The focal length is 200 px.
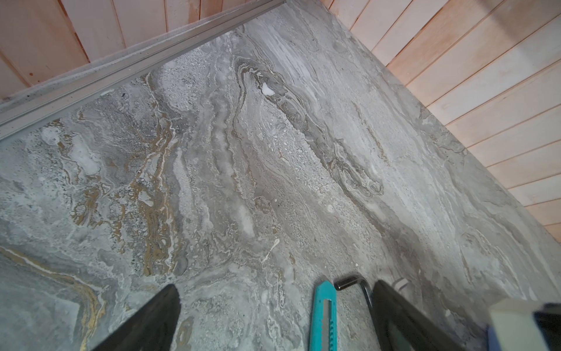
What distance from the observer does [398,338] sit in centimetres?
7.6

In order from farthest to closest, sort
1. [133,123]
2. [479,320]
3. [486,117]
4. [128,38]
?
[486,117]
[479,320]
[128,38]
[133,123]

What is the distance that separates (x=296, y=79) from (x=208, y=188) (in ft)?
0.731

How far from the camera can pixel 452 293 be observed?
29.0cm

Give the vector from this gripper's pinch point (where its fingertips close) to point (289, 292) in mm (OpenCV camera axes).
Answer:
(15, 58, 111)

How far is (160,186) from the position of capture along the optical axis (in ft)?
0.635

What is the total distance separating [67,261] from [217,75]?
23.7cm

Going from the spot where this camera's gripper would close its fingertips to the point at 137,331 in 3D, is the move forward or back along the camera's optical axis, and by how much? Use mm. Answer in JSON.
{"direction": "back", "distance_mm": 27}

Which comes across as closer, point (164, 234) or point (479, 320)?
point (164, 234)

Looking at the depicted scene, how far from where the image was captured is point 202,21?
0.349 m

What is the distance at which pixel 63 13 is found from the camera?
0.203 meters

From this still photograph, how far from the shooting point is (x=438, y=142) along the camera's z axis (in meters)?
0.423

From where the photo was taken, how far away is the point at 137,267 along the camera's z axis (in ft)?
0.545

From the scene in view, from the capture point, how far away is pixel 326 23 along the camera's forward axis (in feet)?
1.369

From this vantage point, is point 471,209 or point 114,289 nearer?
point 114,289

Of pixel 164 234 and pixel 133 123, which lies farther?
pixel 133 123

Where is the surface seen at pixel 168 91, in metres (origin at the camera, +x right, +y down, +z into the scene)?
(-0.125, -0.097, 0.230)

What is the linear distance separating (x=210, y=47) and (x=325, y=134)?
20.2 centimetres

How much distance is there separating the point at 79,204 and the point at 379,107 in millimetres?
454

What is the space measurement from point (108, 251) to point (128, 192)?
4.9 centimetres

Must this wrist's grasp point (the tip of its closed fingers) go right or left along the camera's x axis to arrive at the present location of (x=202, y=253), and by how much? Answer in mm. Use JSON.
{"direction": "left", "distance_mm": 69}

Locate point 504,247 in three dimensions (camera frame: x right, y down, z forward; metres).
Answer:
(0.448, 0.121, 0.382)

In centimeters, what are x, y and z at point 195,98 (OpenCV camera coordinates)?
(-9.7, -9.4, 24.1)

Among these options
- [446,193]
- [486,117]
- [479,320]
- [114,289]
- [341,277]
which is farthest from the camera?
[486,117]

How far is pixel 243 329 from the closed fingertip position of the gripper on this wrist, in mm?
117

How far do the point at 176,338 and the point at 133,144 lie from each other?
17.0cm

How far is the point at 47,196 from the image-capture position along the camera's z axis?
0.160 m
